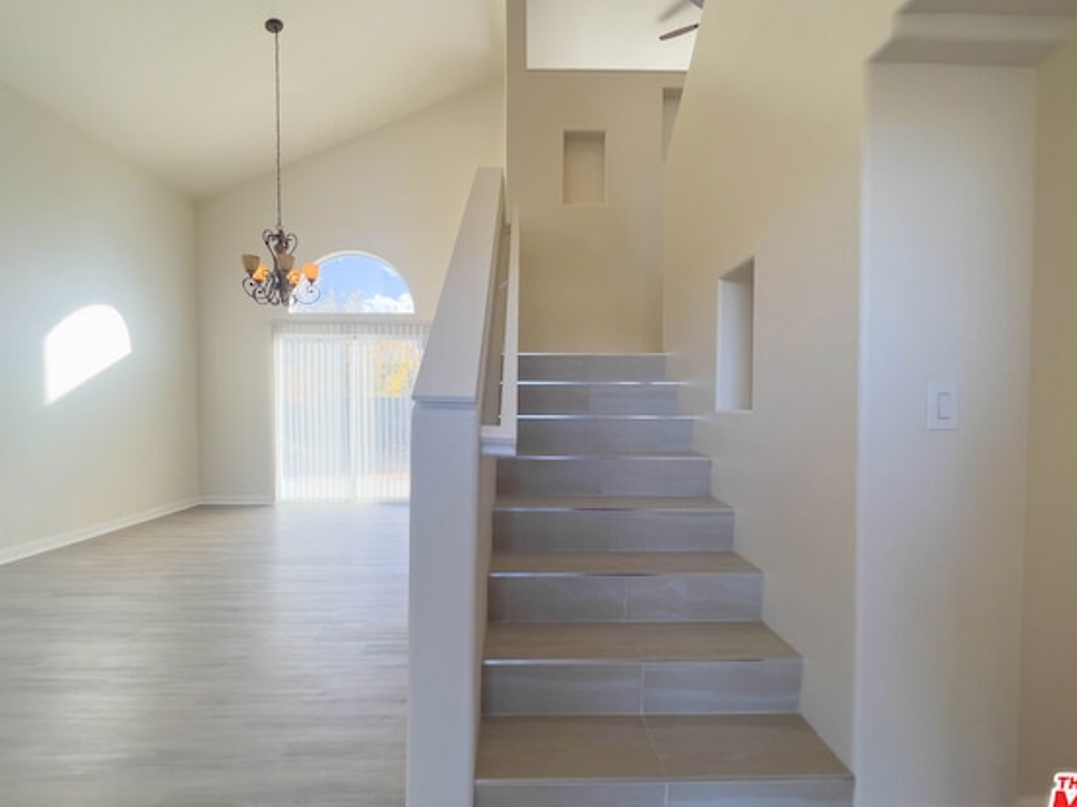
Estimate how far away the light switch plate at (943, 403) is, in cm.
148.9
